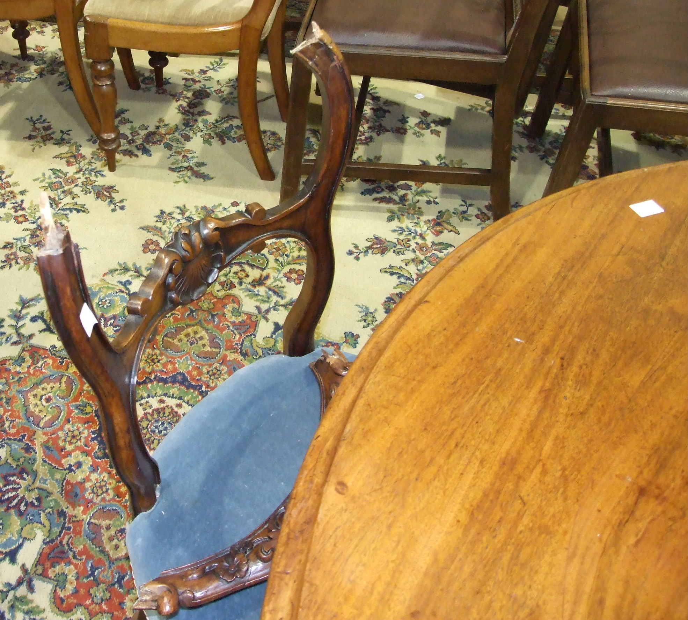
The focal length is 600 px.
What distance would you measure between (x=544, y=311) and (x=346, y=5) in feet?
3.22

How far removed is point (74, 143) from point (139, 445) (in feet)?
4.95

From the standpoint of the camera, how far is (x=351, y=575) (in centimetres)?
40

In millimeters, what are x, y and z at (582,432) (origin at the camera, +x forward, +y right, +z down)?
(492, 195, 100)

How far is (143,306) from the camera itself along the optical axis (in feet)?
1.57

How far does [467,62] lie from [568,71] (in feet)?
3.37

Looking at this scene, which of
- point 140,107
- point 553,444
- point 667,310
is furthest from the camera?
point 140,107

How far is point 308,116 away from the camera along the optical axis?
1959 mm

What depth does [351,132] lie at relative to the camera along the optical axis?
61cm

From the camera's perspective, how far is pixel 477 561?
16.5 inches

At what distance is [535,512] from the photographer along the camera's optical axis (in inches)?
17.5

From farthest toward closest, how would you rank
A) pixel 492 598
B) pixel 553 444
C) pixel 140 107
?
pixel 140 107, pixel 553 444, pixel 492 598

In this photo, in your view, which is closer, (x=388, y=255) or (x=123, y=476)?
(x=123, y=476)

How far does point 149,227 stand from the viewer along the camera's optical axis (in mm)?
1567

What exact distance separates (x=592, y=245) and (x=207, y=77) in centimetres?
177

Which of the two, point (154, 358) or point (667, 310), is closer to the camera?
point (667, 310)

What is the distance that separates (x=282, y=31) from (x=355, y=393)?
1.44 metres

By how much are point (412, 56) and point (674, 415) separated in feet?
3.21

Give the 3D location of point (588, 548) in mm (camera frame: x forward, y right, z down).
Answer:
(431, 175, 171)

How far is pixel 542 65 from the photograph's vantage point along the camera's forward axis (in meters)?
2.28

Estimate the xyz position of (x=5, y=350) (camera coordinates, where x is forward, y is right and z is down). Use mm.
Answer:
(1295, -729, 87)

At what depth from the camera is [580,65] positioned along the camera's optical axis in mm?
1280

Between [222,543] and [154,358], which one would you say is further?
[154,358]
